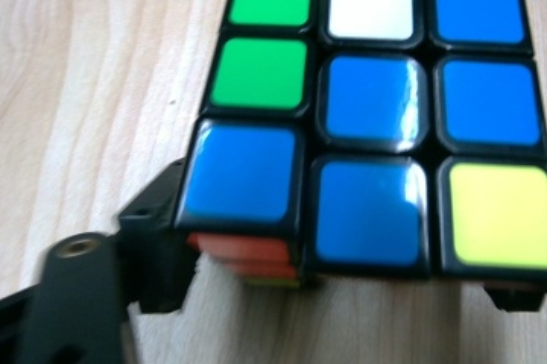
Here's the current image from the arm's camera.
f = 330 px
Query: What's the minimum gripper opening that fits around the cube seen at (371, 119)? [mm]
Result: 20 millimeters
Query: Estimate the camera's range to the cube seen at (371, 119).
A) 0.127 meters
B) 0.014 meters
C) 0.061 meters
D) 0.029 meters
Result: C
